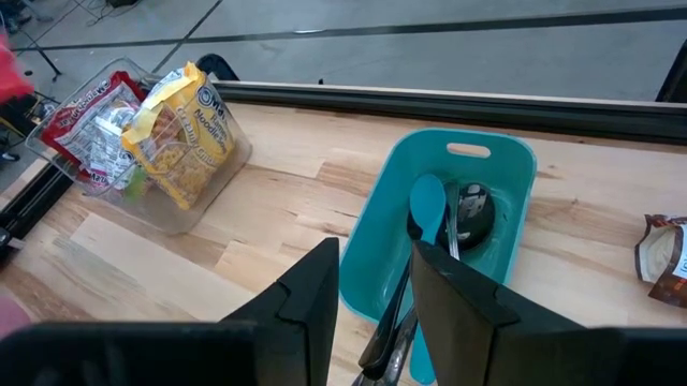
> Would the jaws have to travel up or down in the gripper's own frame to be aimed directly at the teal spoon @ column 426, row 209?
down
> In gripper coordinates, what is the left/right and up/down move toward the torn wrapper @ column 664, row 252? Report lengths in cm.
right: 18.2 centimeters / down: 4.9 centimeters
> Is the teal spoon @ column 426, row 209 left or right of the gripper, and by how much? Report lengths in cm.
right: 5.6 centimeters
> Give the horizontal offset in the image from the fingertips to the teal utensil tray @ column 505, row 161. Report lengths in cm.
right: 11.1 centimeters
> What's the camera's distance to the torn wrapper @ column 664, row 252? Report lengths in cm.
20.7 centimeters
